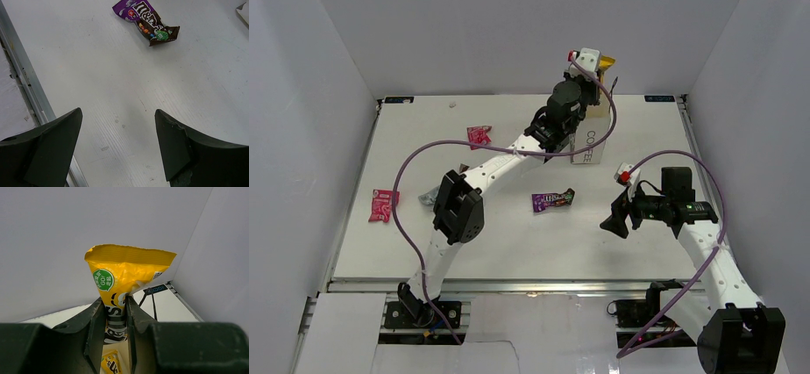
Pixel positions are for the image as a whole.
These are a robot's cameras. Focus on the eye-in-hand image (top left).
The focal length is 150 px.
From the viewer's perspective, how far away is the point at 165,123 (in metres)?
0.115

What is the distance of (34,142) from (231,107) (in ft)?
0.930

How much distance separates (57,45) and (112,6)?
134mm

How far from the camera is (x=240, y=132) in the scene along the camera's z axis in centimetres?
24.4

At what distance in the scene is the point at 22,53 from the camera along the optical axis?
1.049ft

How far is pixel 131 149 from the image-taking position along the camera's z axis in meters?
0.263

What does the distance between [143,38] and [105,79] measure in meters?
0.105

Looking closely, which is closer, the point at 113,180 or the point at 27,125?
the point at 113,180

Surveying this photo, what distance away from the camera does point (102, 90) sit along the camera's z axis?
11.16 inches

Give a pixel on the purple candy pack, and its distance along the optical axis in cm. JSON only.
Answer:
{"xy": [147, 21], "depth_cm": 25.4}

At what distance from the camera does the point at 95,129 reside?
276 millimetres

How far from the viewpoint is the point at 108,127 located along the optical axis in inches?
10.77

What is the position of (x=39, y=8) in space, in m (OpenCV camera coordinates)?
(-0.183, -0.188, 0.325)

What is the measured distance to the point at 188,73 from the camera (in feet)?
0.874

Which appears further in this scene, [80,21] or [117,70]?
[80,21]

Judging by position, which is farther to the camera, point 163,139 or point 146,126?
point 146,126

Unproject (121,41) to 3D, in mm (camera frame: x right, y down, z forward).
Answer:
(-7, -103, 290)

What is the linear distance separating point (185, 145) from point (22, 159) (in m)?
0.075
